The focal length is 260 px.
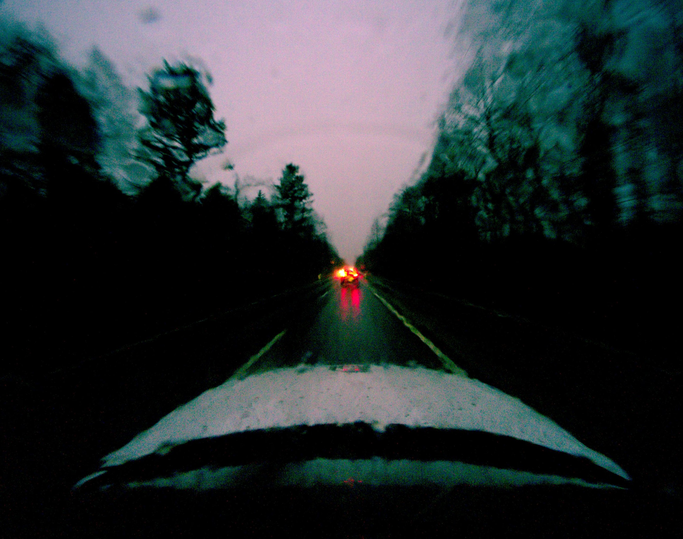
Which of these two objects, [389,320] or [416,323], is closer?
[416,323]

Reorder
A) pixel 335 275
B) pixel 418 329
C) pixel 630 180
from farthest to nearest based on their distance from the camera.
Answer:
pixel 335 275 → pixel 630 180 → pixel 418 329

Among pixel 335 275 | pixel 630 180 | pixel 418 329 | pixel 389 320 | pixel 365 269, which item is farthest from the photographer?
pixel 365 269

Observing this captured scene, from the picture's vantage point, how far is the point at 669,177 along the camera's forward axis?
7533mm

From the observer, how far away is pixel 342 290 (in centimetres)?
2351

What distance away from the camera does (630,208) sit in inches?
382

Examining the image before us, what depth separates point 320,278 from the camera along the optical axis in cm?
4970

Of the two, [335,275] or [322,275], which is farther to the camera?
[322,275]

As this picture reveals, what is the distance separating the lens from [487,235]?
17.4 metres

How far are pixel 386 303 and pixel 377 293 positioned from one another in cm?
499

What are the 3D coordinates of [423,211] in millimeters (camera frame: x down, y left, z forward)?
(-6348, -8747, 29138)

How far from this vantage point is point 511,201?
13.8 metres

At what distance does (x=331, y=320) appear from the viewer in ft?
25.0

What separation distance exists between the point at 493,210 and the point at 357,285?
12645mm

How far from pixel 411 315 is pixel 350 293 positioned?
49.2 ft

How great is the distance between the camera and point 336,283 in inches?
926

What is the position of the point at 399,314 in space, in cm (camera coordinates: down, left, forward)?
(153, -179, 852)

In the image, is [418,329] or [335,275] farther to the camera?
[335,275]

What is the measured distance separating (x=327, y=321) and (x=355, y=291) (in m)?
16.0

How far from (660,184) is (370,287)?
16.1 meters

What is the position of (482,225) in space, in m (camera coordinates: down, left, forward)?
(-2.99, -9.76, 18.32)

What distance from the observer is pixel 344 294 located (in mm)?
23434

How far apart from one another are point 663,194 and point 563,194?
154 inches
